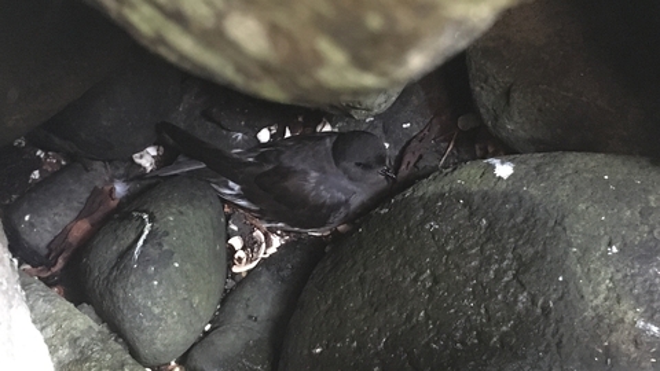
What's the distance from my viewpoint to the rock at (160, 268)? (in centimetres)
approximately 70.9 cm

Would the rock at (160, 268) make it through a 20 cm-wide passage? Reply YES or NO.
YES

